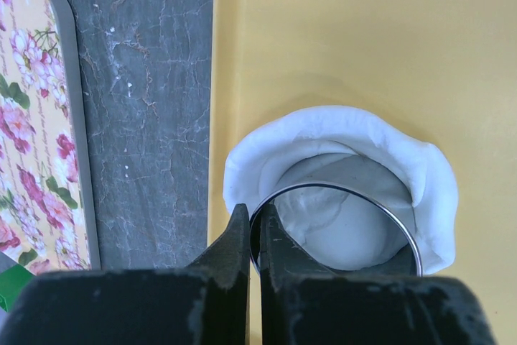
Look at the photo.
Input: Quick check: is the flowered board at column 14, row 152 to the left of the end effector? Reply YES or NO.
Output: YES
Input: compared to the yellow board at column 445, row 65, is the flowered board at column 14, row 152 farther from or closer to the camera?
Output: farther
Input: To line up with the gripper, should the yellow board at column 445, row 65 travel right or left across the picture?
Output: left
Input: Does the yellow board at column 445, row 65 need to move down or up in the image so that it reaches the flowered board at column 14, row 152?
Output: down
